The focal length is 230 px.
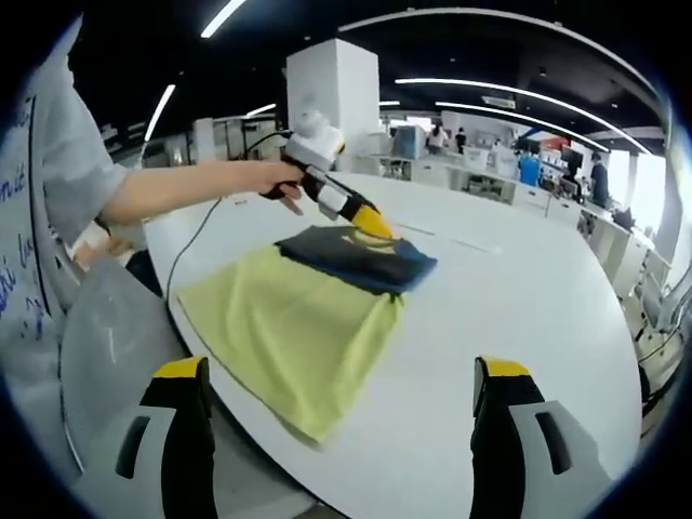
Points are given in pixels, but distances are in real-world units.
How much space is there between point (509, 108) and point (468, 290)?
6.86 m

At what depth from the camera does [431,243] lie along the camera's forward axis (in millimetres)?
520

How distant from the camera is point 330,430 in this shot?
0.18 m

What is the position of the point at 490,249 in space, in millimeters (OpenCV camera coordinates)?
(375, -29, 488)

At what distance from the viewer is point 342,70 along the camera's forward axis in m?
2.28

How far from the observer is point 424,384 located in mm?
220

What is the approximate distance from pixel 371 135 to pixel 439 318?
9.217 feet

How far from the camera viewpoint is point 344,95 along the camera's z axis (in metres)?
2.50

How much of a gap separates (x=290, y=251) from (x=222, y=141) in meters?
7.24

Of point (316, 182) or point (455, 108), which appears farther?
point (455, 108)

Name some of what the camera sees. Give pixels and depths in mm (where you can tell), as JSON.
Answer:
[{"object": "white table", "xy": [509, 323], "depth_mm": 279}, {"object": "grey chair", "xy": [107, 345]}, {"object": "white pillar", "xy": [330, 103], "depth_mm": 2562}]

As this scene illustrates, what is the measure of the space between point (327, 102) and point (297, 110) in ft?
1.90

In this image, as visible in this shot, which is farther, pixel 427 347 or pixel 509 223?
pixel 509 223

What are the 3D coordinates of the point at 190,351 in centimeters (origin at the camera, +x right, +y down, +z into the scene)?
(-21.6, 13.1, 25.9)

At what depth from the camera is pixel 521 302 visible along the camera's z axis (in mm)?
315

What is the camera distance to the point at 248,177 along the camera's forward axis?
11.18 inches

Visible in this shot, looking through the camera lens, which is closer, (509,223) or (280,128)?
(509,223)

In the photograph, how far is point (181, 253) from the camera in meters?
0.52
